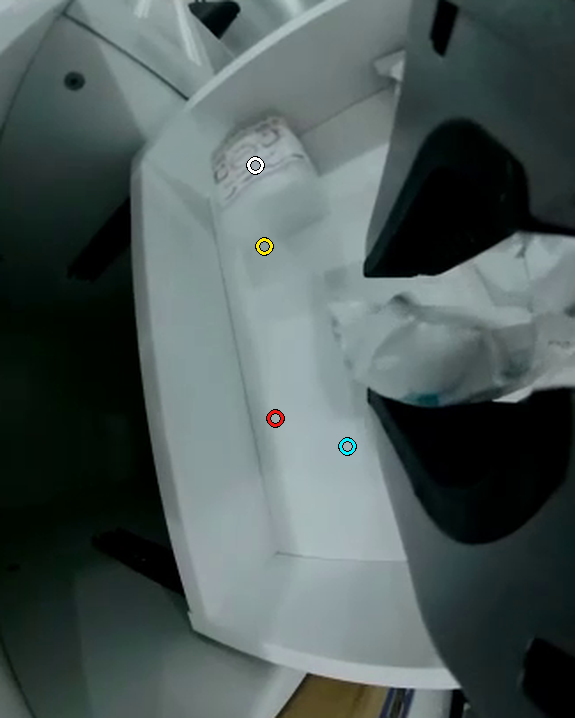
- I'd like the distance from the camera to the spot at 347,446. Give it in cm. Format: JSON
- {"estimate_cm": 16.4}
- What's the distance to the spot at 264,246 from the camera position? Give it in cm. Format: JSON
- {"estimate_cm": 19.1}
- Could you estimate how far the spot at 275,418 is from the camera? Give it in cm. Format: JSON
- {"estimate_cm": 18.4}
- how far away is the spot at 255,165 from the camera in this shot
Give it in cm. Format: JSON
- {"estimate_cm": 14.3}
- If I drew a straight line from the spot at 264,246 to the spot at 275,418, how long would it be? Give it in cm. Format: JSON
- {"estimate_cm": 12.7}
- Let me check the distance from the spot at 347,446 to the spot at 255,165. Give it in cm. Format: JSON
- {"estimate_cm": 18.7}
